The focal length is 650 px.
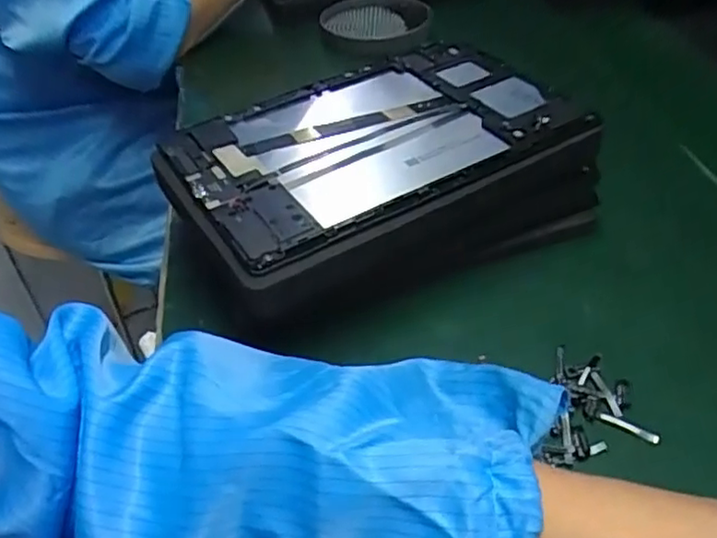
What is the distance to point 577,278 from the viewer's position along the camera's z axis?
1.330 ft

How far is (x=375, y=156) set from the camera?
39.9cm

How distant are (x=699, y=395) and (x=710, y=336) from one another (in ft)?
0.161

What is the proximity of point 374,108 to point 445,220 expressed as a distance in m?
0.105

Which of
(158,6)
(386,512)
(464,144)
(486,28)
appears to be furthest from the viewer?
(486,28)

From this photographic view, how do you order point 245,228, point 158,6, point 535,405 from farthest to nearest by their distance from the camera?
point 158,6 → point 245,228 → point 535,405

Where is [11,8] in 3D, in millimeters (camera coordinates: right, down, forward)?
(-327, -245, 612)

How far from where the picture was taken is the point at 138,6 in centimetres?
62.0

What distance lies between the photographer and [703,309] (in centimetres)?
40.6

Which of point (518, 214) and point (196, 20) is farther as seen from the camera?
point (196, 20)

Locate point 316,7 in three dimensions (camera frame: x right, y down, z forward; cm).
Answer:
(-4.6, -28.9, 71.9)

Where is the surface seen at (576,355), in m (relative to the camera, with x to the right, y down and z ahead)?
(0.117, 0.046, 0.348)

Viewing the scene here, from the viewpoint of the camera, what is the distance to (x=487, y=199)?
0.381 metres

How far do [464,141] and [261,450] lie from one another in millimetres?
240

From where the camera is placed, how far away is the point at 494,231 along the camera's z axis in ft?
1.329

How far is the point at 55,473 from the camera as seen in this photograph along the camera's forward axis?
9.84 inches

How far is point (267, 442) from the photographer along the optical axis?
22.7cm

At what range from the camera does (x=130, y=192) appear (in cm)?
80.0

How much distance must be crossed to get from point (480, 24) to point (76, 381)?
2.348 ft

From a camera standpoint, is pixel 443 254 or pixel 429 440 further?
pixel 443 254

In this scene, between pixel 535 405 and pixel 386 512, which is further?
pixel 535 405

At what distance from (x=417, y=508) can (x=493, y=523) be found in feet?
0.082

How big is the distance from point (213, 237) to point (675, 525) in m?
0.249
